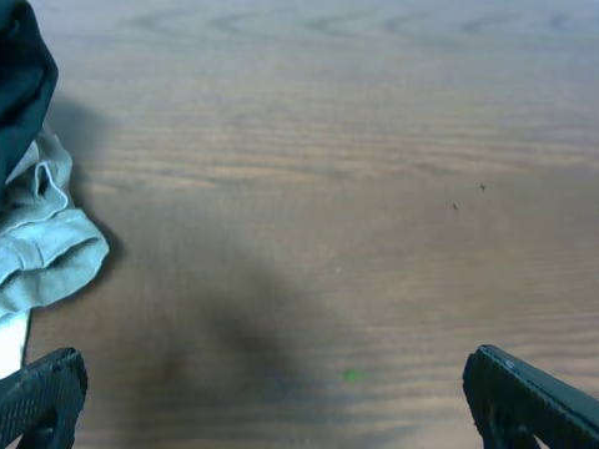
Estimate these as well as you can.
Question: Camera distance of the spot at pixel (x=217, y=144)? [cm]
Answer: 33.4 cm.

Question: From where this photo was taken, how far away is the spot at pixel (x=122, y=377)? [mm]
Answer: 213 mm.

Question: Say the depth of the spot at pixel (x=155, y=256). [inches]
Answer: 10.3 in.

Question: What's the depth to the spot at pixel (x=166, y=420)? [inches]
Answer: 8.0 in.

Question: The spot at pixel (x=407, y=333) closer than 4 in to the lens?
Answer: No.

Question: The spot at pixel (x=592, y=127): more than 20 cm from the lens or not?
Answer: Yes.

